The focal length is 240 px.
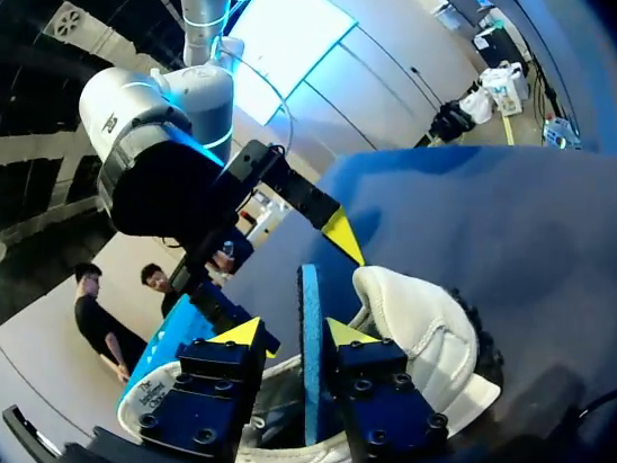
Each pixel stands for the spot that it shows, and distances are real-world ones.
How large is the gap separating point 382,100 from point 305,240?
186.7 cm

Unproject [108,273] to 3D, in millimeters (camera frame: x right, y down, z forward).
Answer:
(-2154, 466, 1881)

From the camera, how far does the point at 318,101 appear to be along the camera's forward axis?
1.850m

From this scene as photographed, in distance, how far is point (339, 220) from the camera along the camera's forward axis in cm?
14.7

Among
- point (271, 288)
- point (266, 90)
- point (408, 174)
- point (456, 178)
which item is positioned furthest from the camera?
point (266, 90)

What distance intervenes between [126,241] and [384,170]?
9.389 ft

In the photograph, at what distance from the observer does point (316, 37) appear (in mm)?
1115

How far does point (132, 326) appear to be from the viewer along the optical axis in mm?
1808

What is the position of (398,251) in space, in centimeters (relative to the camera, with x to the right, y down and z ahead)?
(11.4, 2.6, 28.7)

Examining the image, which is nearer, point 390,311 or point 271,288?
point 390,311

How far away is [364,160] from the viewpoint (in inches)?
25.62

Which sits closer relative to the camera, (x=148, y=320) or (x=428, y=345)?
(x=428, y=345)

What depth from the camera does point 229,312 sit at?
15.8 centimetres

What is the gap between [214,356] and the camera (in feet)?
0.243

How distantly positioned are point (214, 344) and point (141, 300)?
2702mm

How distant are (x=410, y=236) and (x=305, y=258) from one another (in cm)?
26.5

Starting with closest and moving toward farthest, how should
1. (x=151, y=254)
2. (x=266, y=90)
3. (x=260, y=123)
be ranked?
(x=266, y=90), (x=260, y=123), (x=151, y=254)

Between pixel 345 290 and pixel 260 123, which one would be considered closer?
pixel 345 290

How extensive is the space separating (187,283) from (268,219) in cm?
163.5

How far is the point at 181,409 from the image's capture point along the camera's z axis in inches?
1.97

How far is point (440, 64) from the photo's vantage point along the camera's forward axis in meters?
1.654

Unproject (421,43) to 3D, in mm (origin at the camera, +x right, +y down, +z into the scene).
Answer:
(1137, -1806, 1572)

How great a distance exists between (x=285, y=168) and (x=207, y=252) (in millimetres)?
84
